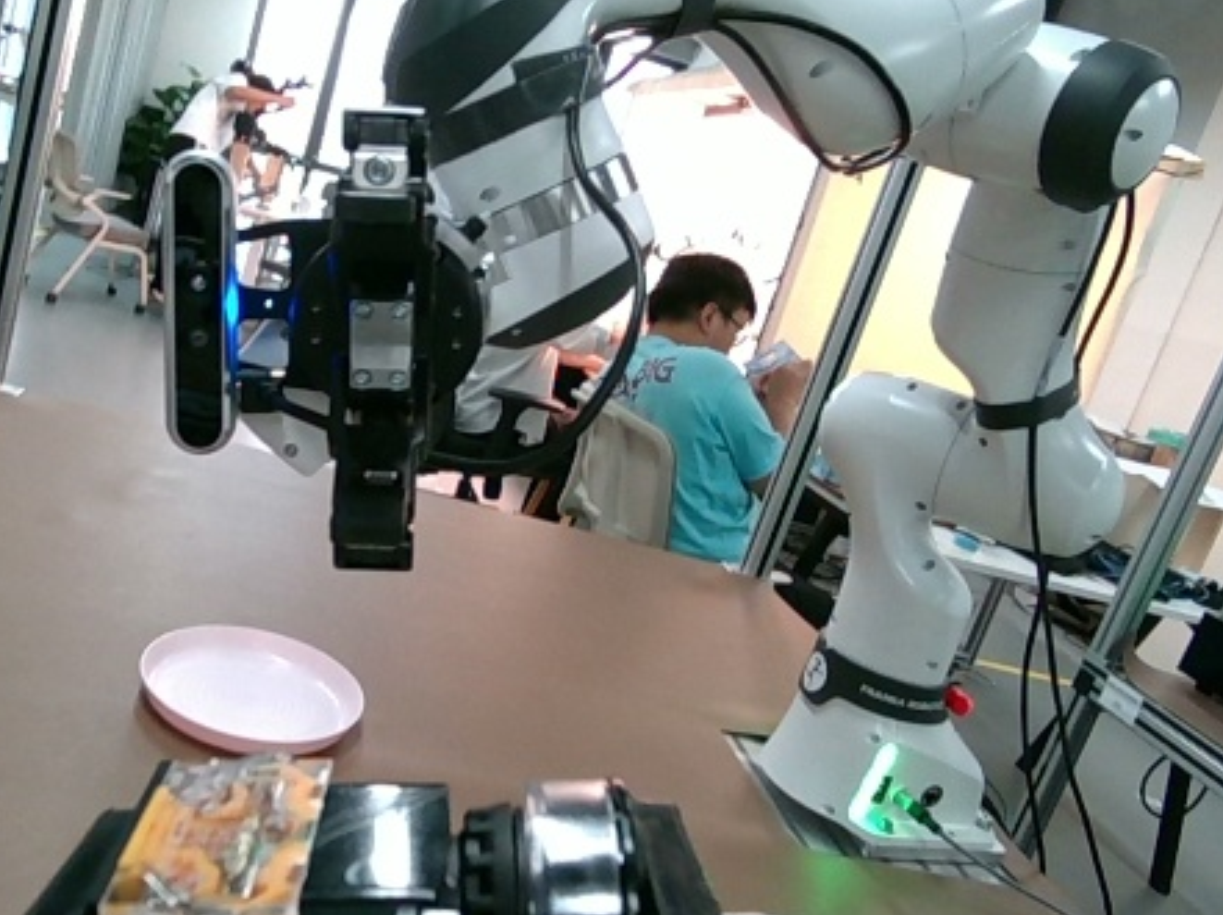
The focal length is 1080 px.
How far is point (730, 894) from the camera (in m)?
0.814
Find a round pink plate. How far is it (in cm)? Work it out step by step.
Location: (242, 689)
Endpoints: (144, 685), (360, 694)
Span in pixels = √((360 − 144)² + (694 − 685)²) = 216 px
Physical span ≈ 17.7 cm
Distance from the camera = focal length × physical span ÷ span in pixels = 1080 × 17.7 ÷ 216 = 88.5 cm
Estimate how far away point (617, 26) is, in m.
0.555
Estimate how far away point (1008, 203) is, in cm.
75.4
